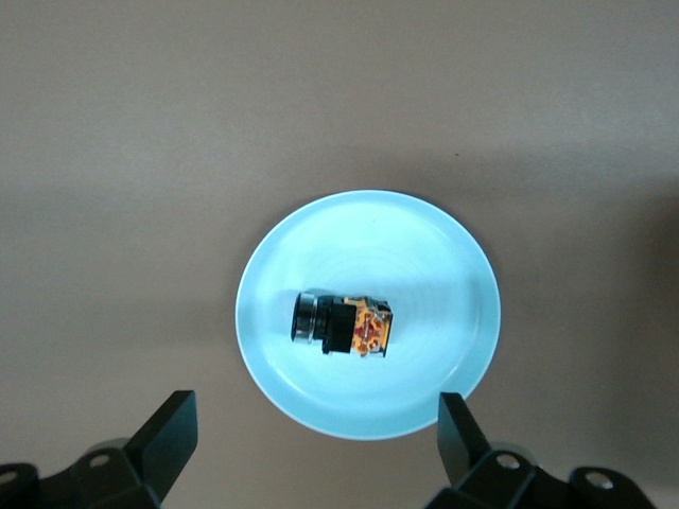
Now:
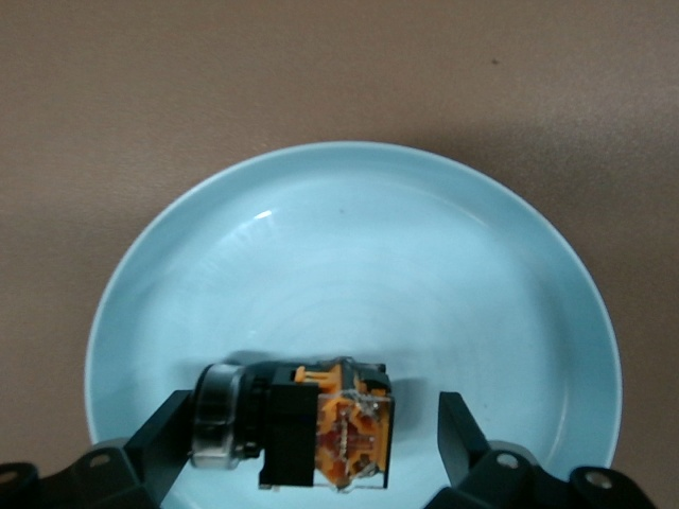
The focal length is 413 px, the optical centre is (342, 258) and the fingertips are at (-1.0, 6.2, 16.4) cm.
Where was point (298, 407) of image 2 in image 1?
[346, 314]
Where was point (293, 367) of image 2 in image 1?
[342, 297]
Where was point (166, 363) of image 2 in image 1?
[272, 291]
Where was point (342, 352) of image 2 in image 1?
[365, 293]
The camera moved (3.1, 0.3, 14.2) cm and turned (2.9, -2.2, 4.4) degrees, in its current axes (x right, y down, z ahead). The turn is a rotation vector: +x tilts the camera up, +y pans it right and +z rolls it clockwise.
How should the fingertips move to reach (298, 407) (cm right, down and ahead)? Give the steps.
Match in image 1: (346, 314)
Lens distortion: small
With the camera's turn undone = (346, 314) rotated by (-2.9, 2.2, -4.4) degrees = (367, 334)
Parallax in y = 334 − 407 = -73 px
Pixels from centre = 334 − 258 = 76 px
Depth = (focal length × move down − pixels from centre × move ahead) / parallax = (413 × 0.3 − 76 × 14.2) / (-73) = (123.9 − 1079.2) / (-73) = -955.3 / (-73) = 13.1 cm
Right of the camera = (x − centre x) × depth / focal length = (298 − 342) × 13.1 / 413 = -1.4 cm
Down from the camera = (y − centre y) × depth / focal length = (407 − 258) × 13.1 / 413 = 4.7 cm
From the fingertips = (right, down, depth) − fingertips = (-1.4, 4.7, 13.1) − (-1.0, 6.2, 16.4) = (-0.4, -1.5, -3.3) cm
Would closing now pinch that exact spot? maybe
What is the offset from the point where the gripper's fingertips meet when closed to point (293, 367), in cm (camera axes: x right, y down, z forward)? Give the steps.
Match in image 1: (342, 297)
Lens distortion: small
With the camera's turn undone = (342, 297) rotated by (-2.9, 2.2, -4.4) degrees = (362, 318)
Parallax in x = 362 − 293 = 69 px
Pixels from centre = 362 − 342 = 20 px
Depth = (focal length × move right − pixels from centre × move ahead) / parallax = (413 × 3.1 − 20 × 14.2) / 69 = (1280.3 − 284) / 69 = 996.3 / 69 = 14.4 cm
Right of the camera = (x − centre x) × depth / focal length = (293 − 342) × 14.4 / 413 = -1.7 cm
Down from the camera = (y − centre y) × depth / focal length = (367 − 258) × 14.4 / 413 = 3.8 cm
From the fingertips = (right, down, depth) − fingertips = (-1.7, 3.8, 14.4) − (-1.0, 6.2, 16.4) = (-0.7, -2.4, -2.0) cm
Would closing now pinch that exact spot? no
